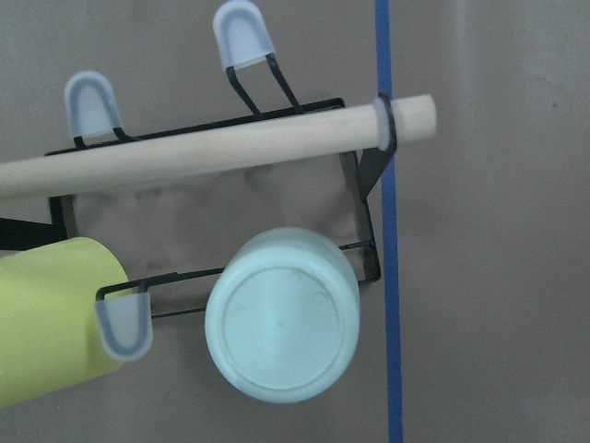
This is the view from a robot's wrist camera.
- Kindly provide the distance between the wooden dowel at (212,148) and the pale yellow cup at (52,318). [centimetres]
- 11.4 centimetres
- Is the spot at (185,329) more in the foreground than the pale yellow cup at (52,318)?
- Nope
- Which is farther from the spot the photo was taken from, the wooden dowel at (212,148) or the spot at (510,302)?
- The spot at (510,302)
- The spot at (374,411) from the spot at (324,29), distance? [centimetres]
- 27.9 centimetres
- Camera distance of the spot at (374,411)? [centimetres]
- 30.4 centimetres
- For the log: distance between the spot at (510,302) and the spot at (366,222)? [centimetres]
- 11.4 centimetres
